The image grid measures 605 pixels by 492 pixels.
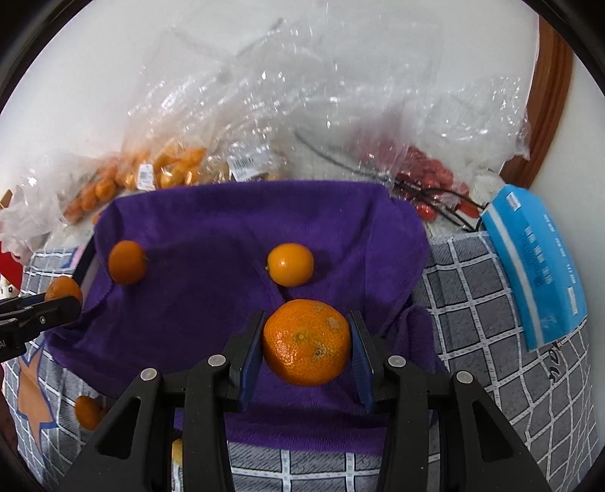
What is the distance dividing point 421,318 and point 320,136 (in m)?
0.176

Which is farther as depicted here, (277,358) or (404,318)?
(404,318)

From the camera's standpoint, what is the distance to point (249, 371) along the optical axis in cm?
7.7

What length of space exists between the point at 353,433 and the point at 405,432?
0.235 ft

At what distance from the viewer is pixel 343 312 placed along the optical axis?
168mm

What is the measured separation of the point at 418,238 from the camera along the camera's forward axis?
0.561ft

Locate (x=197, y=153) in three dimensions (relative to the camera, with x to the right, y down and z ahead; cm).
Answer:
(-14.3, -13.7, 26.0)

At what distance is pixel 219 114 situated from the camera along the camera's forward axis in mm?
228

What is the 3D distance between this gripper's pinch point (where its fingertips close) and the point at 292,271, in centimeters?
4.5

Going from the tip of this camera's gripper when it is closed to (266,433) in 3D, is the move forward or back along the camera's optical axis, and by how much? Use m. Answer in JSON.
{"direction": "back", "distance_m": 0.031}

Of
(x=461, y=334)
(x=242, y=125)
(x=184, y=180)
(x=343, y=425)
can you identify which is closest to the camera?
(x=343, y=425)

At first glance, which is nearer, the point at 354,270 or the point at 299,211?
the point at 354,270

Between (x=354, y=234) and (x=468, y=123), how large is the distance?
230 millimetres

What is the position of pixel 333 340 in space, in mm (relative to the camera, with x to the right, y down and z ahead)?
(11, 35, 94)

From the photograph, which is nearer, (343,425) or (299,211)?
(343,425)

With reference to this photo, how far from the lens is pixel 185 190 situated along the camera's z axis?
21.3 centimetres

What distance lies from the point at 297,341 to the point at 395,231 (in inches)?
4.99

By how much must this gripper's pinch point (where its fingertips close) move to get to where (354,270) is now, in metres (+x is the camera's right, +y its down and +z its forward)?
(0.038, -0.026, 0.058)

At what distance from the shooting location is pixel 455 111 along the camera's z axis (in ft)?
0.737

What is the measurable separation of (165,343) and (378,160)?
0.829 ft

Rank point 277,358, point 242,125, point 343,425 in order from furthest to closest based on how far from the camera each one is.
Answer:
1. point 242,125
2. point 343,425
3. point 277,358

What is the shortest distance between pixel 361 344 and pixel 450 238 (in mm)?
173

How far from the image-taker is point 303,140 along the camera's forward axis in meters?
0.209

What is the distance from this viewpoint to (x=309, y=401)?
13.2cm

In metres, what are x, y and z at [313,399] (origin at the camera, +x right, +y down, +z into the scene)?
(0.004, 0.092, 0.133)

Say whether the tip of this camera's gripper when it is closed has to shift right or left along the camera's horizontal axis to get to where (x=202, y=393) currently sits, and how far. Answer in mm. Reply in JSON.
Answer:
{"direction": "left", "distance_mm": 33}

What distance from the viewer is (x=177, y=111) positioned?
0.222 metres
